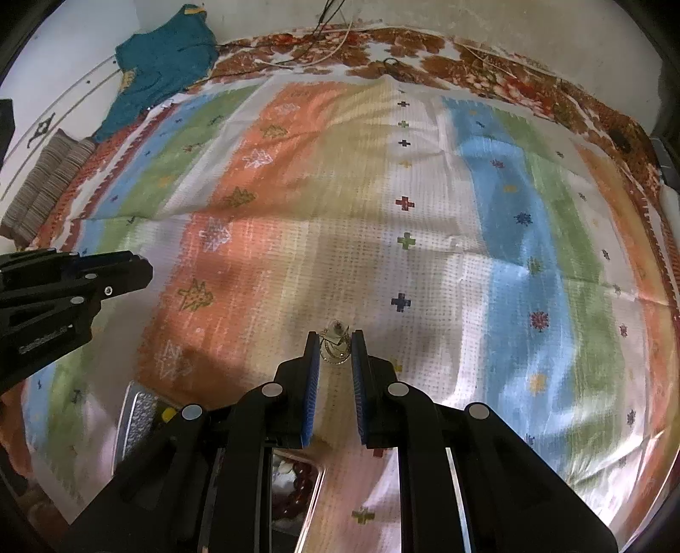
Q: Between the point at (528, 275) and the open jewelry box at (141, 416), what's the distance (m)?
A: 0.361 m
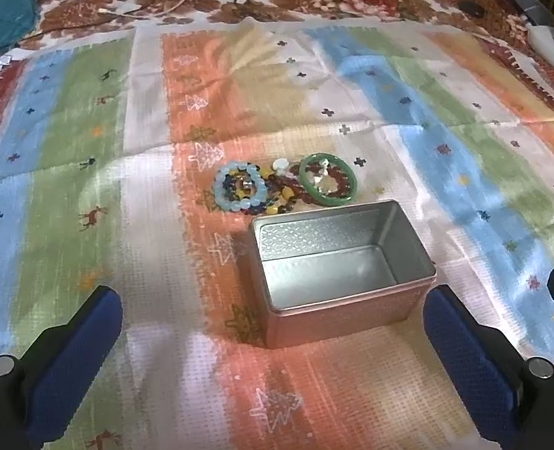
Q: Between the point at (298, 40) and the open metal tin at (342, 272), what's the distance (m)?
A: 0.540 m
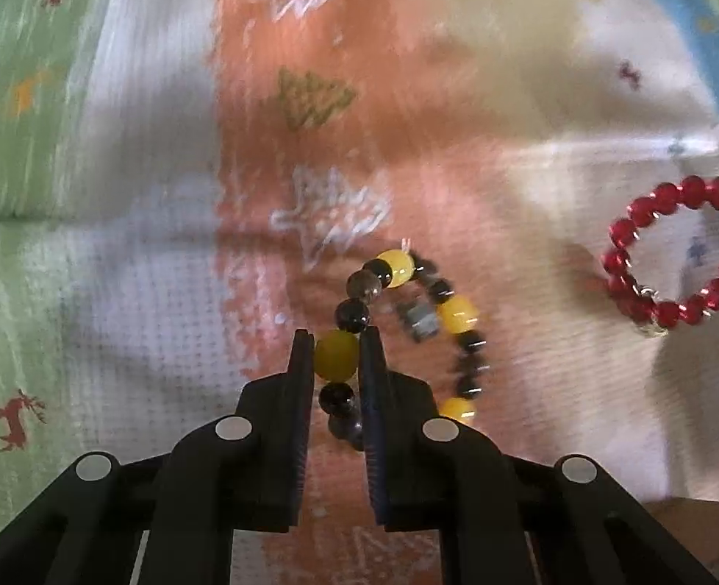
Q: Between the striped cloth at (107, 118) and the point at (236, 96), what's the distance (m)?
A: 0.061 m
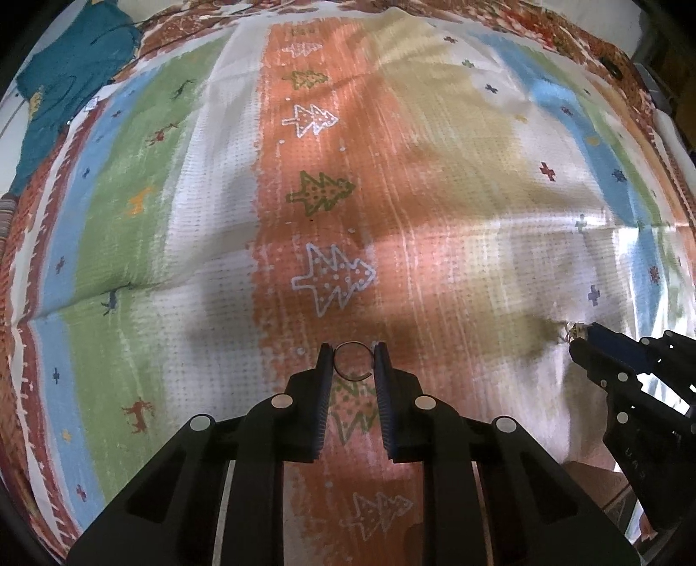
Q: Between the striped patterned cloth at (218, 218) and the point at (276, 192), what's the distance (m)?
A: 0.041 m
